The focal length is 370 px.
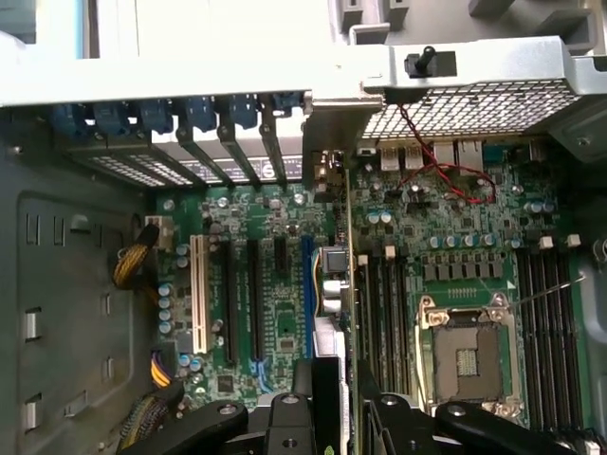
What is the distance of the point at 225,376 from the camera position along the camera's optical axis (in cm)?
28.0

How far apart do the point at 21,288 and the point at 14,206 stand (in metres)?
0.036

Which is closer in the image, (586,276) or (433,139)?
(433,139)

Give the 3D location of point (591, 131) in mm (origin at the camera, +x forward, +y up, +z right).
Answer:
(214, 59, 168)

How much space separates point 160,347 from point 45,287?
103 millimetres

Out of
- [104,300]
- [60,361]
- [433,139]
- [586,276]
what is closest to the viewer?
[60,361]

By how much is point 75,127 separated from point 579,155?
0.290 m

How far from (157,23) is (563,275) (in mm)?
392

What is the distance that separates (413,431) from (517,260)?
0.808ft

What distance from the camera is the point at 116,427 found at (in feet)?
0.758

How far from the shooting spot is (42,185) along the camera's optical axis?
17.4 centimetres

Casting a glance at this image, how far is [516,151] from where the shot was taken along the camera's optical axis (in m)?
0.284

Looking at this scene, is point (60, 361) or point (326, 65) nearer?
point (326, 65)

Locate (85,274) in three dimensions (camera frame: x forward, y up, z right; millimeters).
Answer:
(207, -24, -121)

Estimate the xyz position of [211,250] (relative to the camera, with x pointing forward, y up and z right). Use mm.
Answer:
(278, -14, -68)

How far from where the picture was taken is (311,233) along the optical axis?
0.288 m

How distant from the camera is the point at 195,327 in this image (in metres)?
0.270

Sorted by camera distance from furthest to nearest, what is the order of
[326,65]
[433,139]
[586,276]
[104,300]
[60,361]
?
1. [586,276]
2. [433,139]
3. [104,300]
4. [60,361]
5. [326,65]

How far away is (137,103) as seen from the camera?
0.174 m

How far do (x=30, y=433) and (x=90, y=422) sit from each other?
0.155ft

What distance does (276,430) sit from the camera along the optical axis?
0.084 meters

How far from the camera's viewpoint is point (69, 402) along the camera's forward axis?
0.616ft
